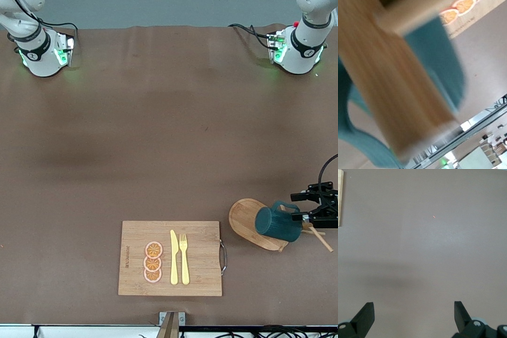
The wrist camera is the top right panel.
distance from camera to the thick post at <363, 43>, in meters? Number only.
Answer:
0.101
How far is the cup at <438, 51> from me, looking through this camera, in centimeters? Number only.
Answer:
13.8
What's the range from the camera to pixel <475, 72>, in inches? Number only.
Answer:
40.9
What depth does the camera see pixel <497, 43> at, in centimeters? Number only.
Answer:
90.2
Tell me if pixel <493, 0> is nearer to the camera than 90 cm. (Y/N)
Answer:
Y.
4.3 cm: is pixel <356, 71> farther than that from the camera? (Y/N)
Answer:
Y.
